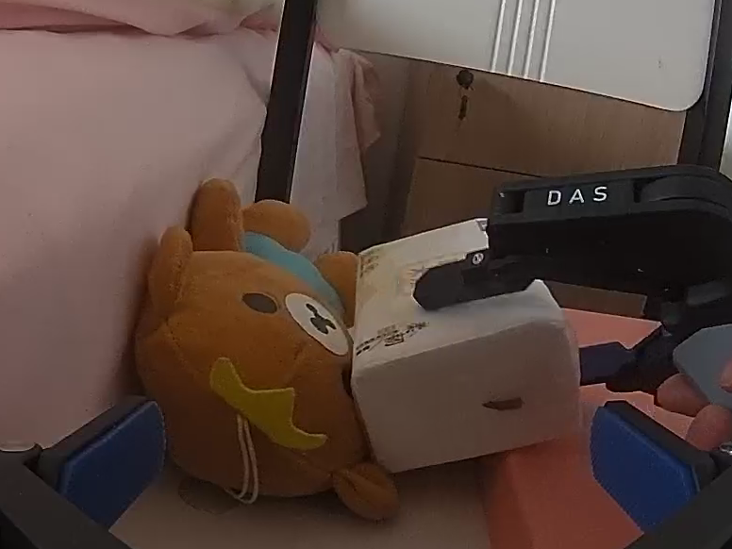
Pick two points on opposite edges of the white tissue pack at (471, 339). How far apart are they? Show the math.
Physical size ≈ 8.3 cm
Edges: (352, 366), (565, 318)
Size in the image = √((565 - 352)² + (366 - 318)²) = 218 px
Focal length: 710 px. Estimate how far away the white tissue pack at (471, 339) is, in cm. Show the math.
Depth = focal length × physical size / size in the image = 710 × 8.3 / 218 = 27.0 cm
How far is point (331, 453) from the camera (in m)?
0.253
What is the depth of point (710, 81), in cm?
47.9
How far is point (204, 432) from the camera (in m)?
0.240
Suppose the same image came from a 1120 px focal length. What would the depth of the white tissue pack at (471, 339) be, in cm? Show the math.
Depth = focal length × physical size / size in the image = 1120 × 8.3 / 218 = 42.6 cm
